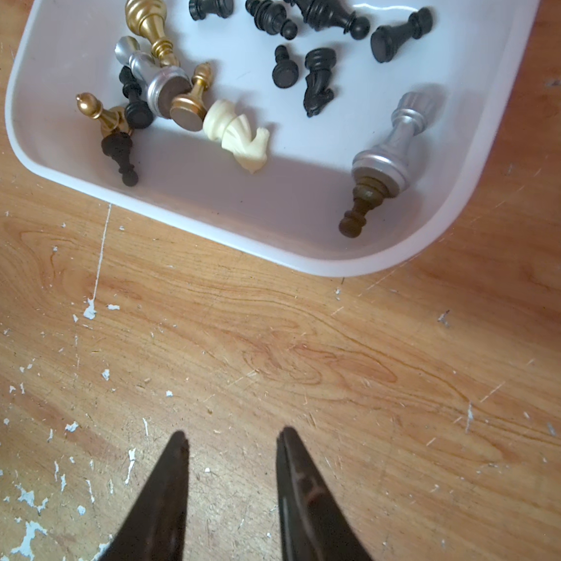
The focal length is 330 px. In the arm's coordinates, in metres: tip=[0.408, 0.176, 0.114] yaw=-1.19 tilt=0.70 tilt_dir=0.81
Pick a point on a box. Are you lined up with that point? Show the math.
Box: at (334, 268)
Where the gripper would land, going straight down: (294, 385)
Offset right in the image ≈ 0.027 m
Offset up in the image ≈ 0.053 m
Image right, in the arm's axes = (cos(yaw), sin(yaw)) = (cos(-1.19), sin(-1.19)) = (0.372, -0.928)
Image up, in the arm's axes = (-sin(yaw), cos(yaw)) = (0.928, 0.372)
Move = offset right * image right + offset up * image up = 0.027 * (0.372, -0.928) + 0.053 * (0.928, 0.372) = (0.059, -0.005) m
Target = tip + move = (0.408, 0.176) + (0.059, -0.005) = (0.467, 0.171) m
Length of the move = sqrt(0.059^2 + (-0.005)^2) = 0.059 m
Lined up (within 0.02 m)? 0.059 >= 0.02, so no
